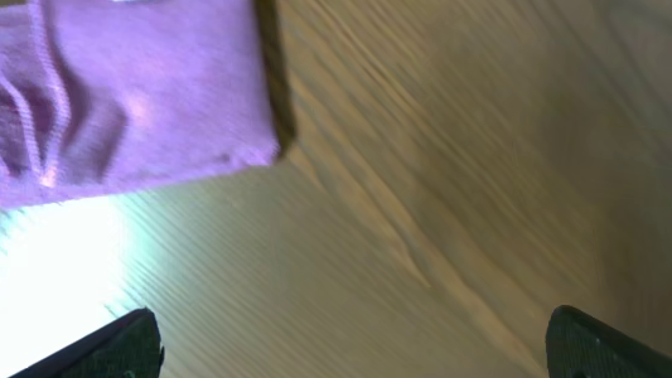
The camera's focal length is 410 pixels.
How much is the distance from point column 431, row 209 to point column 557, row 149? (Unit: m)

0.107 metres

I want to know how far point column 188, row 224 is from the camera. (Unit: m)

0.270 metres

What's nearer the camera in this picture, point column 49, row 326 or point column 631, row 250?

point column 49, row 326

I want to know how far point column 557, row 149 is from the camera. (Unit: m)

0.298 metres

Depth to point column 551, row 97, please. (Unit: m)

0.295 metres

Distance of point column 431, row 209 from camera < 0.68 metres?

yes

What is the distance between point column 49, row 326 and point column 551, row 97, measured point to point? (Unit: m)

0.376 metres

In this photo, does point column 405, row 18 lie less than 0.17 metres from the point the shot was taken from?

no

